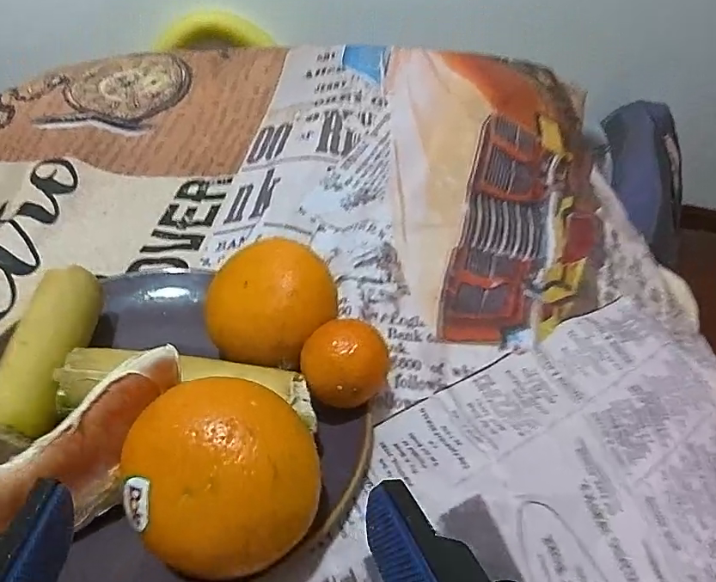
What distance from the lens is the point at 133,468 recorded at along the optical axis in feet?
0.477

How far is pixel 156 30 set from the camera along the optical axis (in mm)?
1126

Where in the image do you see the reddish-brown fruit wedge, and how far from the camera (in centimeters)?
[77, 446], 16.1 centimeters

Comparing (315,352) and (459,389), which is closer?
(315,352)

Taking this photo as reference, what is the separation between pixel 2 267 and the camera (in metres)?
0.305

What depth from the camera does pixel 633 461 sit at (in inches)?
8.51

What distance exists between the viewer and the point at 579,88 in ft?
1.958

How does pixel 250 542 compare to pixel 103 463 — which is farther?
pixel 103 463

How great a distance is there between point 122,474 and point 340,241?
0.677ft

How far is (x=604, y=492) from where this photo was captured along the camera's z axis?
205 millimetres

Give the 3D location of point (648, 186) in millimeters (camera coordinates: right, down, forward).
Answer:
(711, -263, 1127)

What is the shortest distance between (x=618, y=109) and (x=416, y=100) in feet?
3.449

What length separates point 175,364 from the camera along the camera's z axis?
180mm

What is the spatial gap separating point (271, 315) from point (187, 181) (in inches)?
8.48

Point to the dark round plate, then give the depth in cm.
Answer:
(345, 468), 19.7 cm

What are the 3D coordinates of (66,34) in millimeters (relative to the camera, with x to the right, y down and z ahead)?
(-682, -685, 1095)

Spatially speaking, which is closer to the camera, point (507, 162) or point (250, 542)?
point (250, 542)

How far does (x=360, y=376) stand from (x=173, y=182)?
25.9cm

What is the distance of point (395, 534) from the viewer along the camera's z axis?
0.313 ft
